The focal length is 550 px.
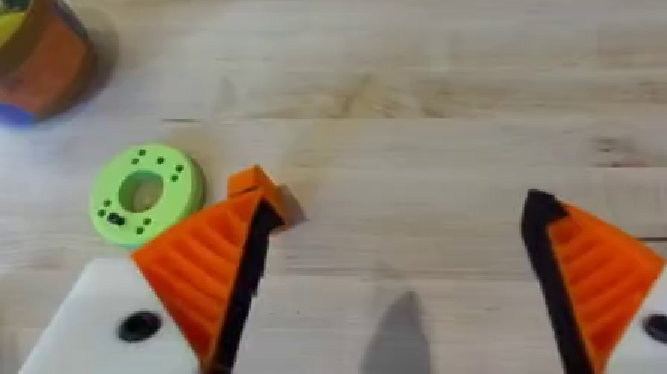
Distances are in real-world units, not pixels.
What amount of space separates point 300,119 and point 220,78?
0.299 ft

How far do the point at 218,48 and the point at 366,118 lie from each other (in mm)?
163

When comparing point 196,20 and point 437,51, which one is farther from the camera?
point 196,20

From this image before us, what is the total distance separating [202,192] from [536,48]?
1.015 ft

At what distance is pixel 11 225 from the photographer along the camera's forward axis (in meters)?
0.491

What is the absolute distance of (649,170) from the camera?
399mm

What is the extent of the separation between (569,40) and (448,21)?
107 mm

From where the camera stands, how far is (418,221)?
421 millimetres

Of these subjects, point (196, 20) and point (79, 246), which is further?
point (196, 20)

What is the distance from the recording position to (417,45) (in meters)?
0.482

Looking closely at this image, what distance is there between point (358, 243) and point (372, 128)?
101 millimetres

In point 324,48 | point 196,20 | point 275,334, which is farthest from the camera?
point 196,20

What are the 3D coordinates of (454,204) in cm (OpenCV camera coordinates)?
(9.5, 1.4, 42.0)

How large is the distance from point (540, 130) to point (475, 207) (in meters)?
0.086

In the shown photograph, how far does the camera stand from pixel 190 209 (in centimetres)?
44.7

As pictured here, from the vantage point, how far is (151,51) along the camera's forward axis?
21.10 inches

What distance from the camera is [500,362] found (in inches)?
14.61

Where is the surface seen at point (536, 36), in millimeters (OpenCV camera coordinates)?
(178, -132, 462)

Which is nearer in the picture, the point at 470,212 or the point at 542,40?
the point at 470,212

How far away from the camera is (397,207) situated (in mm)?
428

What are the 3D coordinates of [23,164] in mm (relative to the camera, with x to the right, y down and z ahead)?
(-273, -20, 513)

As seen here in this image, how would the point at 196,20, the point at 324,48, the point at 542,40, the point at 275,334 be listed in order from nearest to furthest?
the point at 275,334
the point at 542,40
the point at 324,48
the point at 196,20

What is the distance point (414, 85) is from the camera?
0.467 metres
